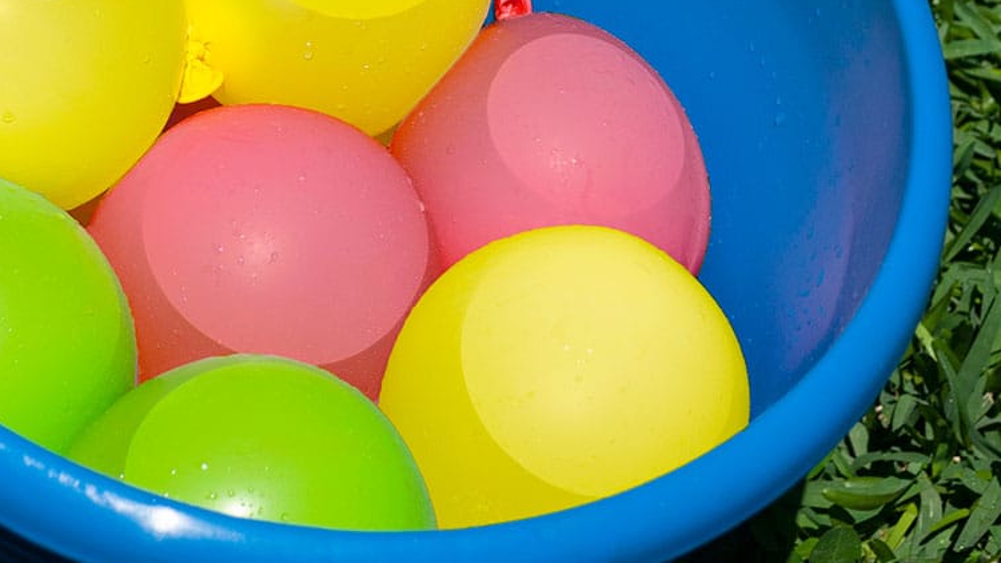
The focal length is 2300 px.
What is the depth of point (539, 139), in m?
0.531
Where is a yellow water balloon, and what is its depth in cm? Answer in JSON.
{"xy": [559, 374], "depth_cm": 46.3}
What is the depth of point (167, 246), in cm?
50.0
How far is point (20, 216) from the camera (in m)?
0.473
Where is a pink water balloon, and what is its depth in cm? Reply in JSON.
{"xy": [266, 240], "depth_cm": 49.3}
